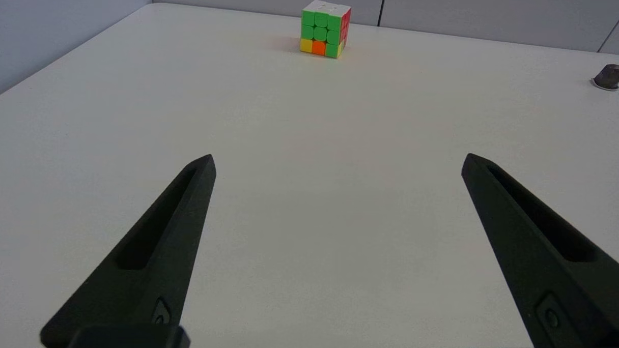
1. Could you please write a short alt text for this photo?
A robot gripper's two dark fingers reach over a pale tabletop with a colourful puzzle cube near the far edge.
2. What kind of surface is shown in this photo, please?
A plain, off-white tabletop
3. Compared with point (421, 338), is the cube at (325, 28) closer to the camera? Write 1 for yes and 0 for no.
0
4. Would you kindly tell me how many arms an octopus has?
An octopus has eight arms.
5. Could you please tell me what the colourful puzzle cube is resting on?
On the pale tabletop, near its back edge
